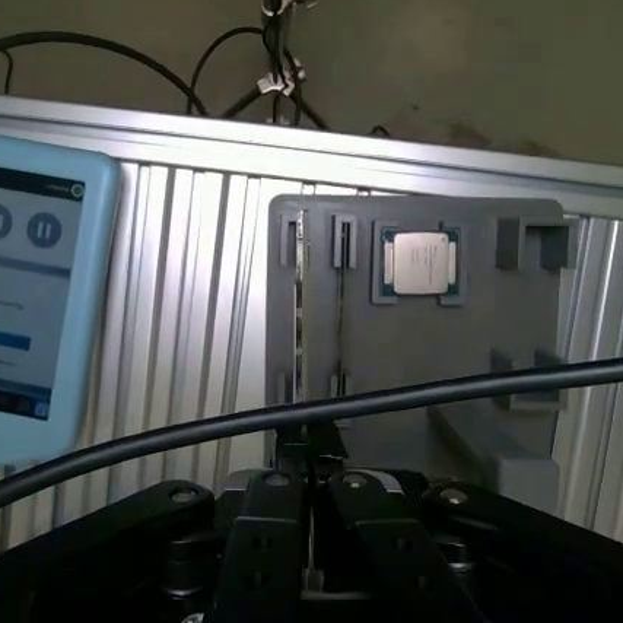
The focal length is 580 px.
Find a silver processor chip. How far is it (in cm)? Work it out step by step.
Pixel: (418, 257)
Edges: (384, 263), (455, 263)
Apparent size = 455 - 384 = 71 px
Actual size ≈ 4.9 cm
Distance from the camera = focal length · actual size / apparent size = 580 · 4.9 / 71 = 40.0 cm
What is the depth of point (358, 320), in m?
0.412
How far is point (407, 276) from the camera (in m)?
0.395
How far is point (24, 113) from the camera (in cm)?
41.2
